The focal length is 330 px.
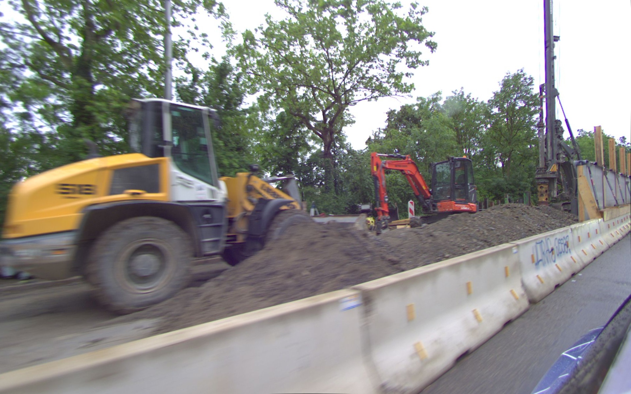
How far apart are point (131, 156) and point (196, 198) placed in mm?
1121

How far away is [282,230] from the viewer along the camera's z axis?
5.25 m

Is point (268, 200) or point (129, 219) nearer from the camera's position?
point (129, 219)

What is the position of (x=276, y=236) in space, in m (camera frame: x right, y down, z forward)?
(-0.56, 0.68, 5.26)

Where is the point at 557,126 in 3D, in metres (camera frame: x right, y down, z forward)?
(22.14, -5.73, 29.32)

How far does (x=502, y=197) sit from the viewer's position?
3300 cm

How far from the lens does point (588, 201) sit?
32.9 ft

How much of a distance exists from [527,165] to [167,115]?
44063mm

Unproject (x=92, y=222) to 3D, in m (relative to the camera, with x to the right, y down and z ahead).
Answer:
(-3.06, 0.40, 4.56)

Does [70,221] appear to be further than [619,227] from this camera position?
No

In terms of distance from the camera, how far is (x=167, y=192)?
5.12m

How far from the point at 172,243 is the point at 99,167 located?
1418 millimetres

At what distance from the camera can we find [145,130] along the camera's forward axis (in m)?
6.13

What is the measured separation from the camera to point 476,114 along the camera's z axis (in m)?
33.4

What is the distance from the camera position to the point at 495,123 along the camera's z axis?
37.1 meters

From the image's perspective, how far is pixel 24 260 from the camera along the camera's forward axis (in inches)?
151

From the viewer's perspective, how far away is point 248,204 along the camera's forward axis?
6230 millimetres

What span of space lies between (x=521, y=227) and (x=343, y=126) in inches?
477

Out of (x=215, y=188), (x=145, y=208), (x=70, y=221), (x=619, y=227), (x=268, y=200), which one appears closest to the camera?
(x=70, y=221)

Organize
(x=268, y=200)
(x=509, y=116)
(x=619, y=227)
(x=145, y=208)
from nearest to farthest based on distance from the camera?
(x=145, y=208) < (x=268, y=200) < (x=619, y=227) < (x=509, y=116)

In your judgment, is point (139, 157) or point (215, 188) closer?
point (139, 157)

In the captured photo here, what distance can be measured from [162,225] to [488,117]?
38236mm

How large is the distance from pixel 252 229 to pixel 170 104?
2.45 metres
